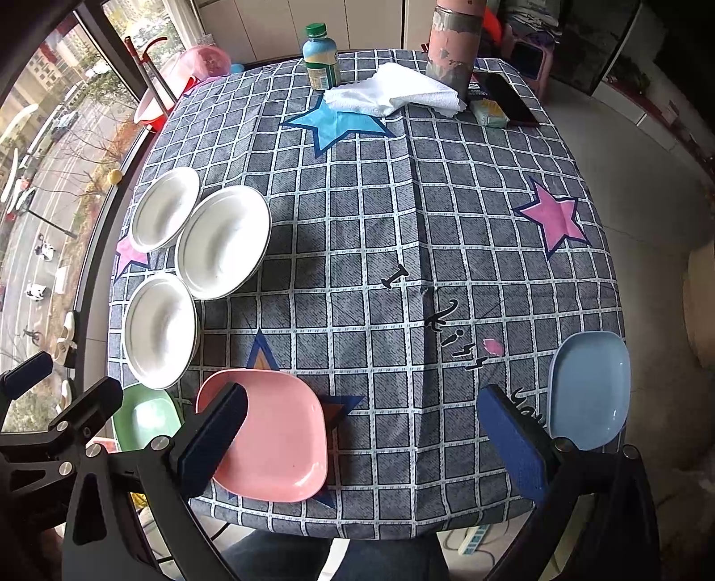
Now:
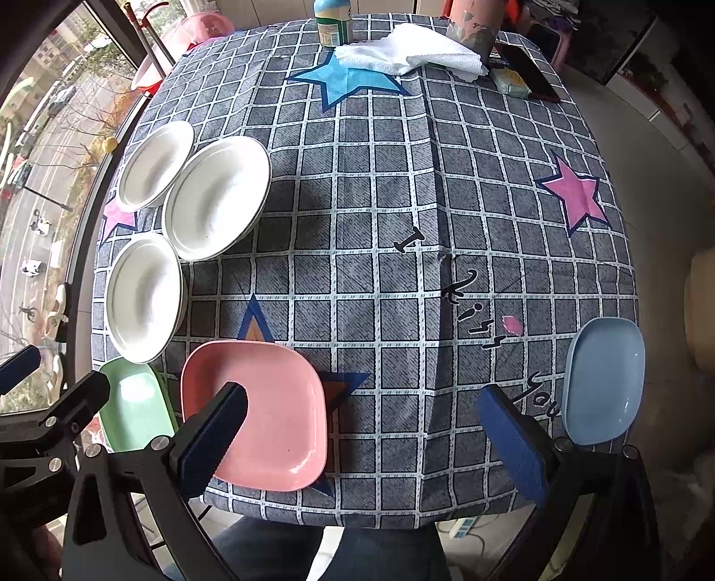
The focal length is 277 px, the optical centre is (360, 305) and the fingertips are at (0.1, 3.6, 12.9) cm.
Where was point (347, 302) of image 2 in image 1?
[342, 334]
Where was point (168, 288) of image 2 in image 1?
[182, 323]
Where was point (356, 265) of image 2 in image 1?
[349, 301]
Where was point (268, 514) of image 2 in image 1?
[275, 525]
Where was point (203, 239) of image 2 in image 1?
[213, 279]
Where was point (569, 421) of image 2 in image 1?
[554, 432]
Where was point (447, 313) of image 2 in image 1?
[431, 340]
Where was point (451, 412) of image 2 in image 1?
[439, 428]
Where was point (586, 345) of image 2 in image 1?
[568, 360]
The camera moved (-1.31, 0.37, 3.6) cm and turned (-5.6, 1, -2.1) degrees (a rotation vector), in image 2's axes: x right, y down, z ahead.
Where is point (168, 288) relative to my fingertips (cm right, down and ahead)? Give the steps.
Same point in image 1: (182, 323)
Lens distortion: too large to triangulate
Depth by eye: about 24.5 cm
Right of the camera: about -20.7 cm
Down from the camera: about -1.8 cm
From the fingertips = (right, down, depth) - fingertips = (-20.7, -1.8, 24.5) - (0.1, 3.6, 12.9) = (-20.8, -5.4, 11.6) cm
Between the fingers? no
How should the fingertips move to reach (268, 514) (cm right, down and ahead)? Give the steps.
Same point in image 1: (275, 525)
Lens distortion: too large to triangulate
Depth by eye: about 23.9 cm
Right of the camera: about -10.6 cm
Down from the camera: about 24.2 cm
From the fingertips = (right, down, depth) - fingertips = (-10.6, 24.2, 23.9) - (0.1, 3.6, 12.9) = (-10.7, 20.6, 11.0) cm
Between the fingers? no
